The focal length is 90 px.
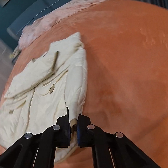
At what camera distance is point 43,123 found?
196mm

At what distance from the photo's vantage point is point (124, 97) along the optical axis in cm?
19.9

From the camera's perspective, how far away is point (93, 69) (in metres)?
0.291

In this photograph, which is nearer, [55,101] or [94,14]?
[55,101]

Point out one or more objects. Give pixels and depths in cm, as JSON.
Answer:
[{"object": "blue headboard", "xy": [43, 13], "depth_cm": 120.7}]

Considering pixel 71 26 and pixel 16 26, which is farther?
pixel 16 26

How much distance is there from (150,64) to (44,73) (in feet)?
1.152

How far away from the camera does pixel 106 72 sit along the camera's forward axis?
0.260 m

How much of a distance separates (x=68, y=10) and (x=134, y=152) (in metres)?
1.536

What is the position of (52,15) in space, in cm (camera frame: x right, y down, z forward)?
(-44.3, -105.1, 104.6)

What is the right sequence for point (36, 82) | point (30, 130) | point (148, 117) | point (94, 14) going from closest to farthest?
point (148, 117)
point (30, 130)
point (36, 82)
point (94, 14)

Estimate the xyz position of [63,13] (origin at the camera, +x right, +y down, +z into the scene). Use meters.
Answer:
(-0.270, -1.059, 1.040)

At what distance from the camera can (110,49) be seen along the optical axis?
1.000 feet

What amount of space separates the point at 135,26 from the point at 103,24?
19.5 cm

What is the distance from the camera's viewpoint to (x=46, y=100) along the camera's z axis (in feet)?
0.785

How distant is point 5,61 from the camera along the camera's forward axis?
1.342 m

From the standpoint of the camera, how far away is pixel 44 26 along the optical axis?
1072 mm

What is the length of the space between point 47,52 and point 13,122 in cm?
37.3
